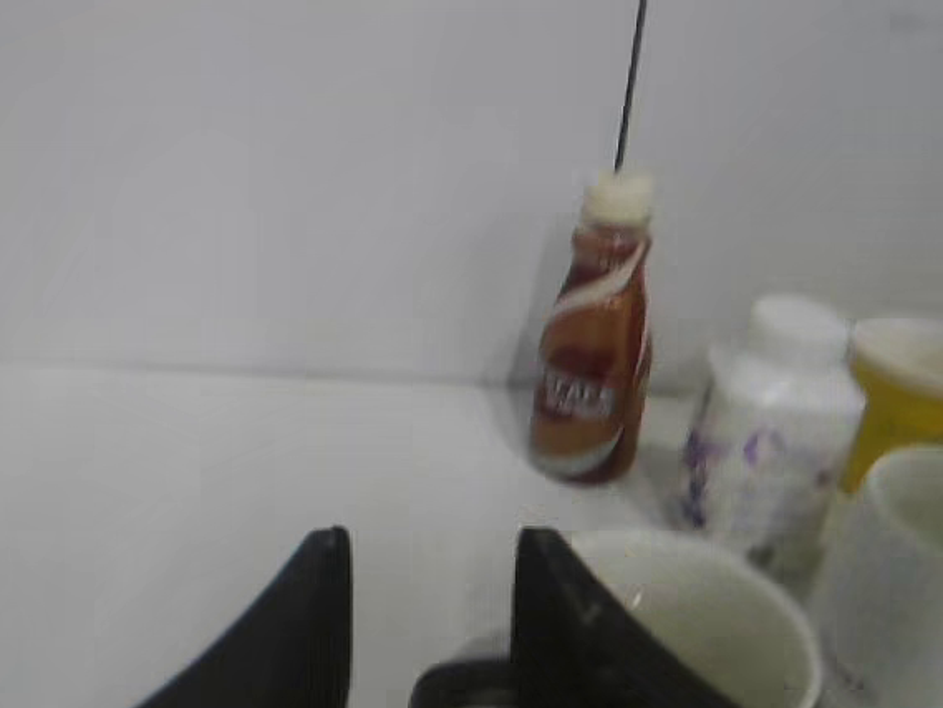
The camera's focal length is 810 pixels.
If a tool sweeps the handle at 469,683 leftward in the camera image, does the handle at 469,683 get closer to the cup at 879,592?

no

Which way, rightward or leftward in the camera's view, must the handle at 469,683 be slid to knock into the cup at 879,592?

rightward

